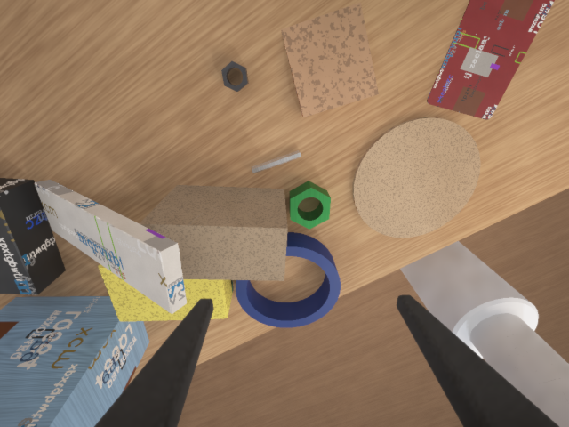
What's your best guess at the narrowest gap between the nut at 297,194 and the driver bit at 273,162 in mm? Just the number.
21
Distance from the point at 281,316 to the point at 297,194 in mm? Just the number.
129
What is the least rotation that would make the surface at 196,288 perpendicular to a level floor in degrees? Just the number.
90
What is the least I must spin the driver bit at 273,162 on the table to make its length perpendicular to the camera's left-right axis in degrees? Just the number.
75
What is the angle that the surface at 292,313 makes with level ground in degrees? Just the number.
90
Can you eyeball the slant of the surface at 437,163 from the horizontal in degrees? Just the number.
0
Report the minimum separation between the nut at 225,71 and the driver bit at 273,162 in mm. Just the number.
54
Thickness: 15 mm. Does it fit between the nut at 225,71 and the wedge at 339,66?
Yes
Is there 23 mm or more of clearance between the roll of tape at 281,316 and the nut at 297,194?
No
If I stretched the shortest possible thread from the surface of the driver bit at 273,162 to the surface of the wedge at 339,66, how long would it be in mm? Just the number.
25
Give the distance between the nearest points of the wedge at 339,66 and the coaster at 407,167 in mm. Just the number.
30
